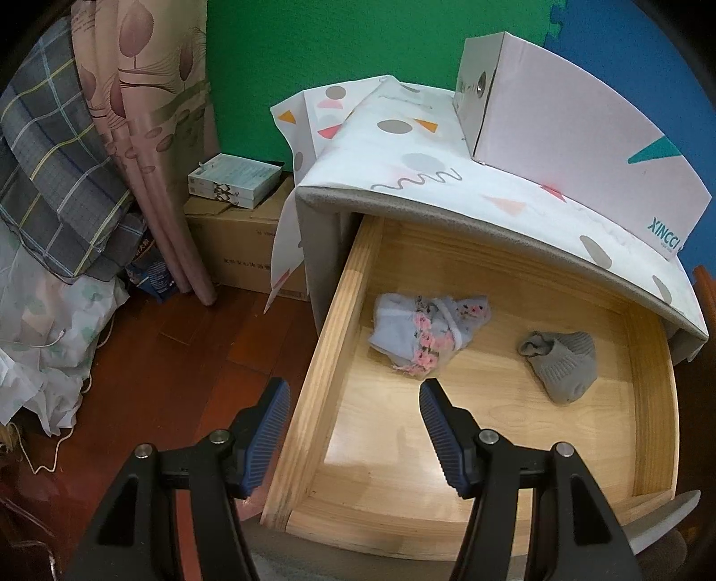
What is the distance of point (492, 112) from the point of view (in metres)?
0.14

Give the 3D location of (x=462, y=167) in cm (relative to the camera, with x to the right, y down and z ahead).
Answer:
(7.7, -10.0, 16.6)

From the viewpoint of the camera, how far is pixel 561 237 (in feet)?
0.43

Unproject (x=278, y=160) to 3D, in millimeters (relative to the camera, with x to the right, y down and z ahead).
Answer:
(-165, -323, 527)

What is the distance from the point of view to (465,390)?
0.715ft

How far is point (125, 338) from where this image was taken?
55.2 cm

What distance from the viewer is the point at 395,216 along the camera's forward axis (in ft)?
0.47

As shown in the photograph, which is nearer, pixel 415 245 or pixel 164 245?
pixel 415 245

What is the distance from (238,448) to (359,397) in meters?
0.15

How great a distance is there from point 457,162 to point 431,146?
27mm

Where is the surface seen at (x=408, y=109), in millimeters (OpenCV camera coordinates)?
(58, -207, 229)

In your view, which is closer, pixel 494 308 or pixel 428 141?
pixel 428 141

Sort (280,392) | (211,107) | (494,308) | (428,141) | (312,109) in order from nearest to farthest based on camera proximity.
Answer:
(280,392), (428,141), (494,308), (312,109), (211,107)

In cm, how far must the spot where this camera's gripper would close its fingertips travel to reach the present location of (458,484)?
7.6

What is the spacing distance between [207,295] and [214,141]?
359 mm

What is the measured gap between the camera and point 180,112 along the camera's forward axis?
0.30 m

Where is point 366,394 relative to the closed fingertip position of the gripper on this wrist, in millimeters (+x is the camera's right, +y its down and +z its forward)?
(11, 35, 84)

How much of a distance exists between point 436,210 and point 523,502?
24.9cm

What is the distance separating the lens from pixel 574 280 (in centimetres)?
26.3

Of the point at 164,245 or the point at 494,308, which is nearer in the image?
the point at 494,308

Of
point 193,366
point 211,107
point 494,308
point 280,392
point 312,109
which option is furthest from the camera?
point 193,366

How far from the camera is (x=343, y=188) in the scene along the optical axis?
5.65 inches

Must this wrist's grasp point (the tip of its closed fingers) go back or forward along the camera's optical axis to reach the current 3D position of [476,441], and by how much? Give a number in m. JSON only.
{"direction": "back", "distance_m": 0.060}

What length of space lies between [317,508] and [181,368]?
0.54 m

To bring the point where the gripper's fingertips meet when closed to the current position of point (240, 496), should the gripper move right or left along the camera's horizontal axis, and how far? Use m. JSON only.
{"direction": "left", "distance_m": 0.031}

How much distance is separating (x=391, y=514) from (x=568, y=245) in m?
0.22

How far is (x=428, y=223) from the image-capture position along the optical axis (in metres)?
0.14
